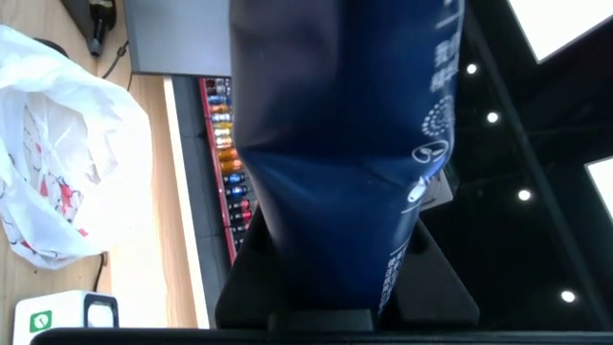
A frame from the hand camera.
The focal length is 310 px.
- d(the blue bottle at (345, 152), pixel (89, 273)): 0.642 m
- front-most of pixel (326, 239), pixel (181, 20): pixel (326, 239)
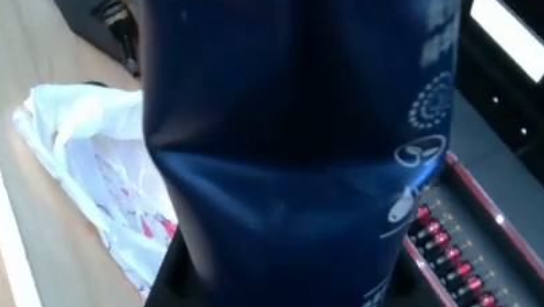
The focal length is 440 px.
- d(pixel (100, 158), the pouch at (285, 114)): 0.528 m
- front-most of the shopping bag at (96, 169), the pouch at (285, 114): the pouch
